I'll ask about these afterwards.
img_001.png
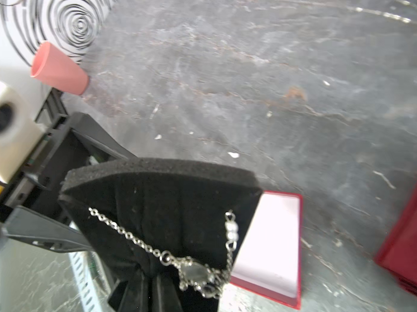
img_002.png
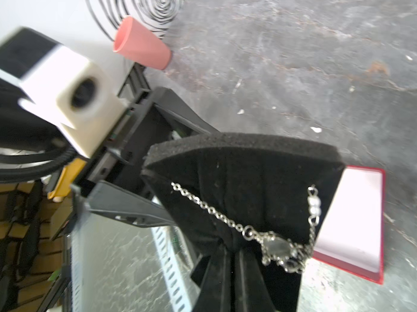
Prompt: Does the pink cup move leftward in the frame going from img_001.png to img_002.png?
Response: no

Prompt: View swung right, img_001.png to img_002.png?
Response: no

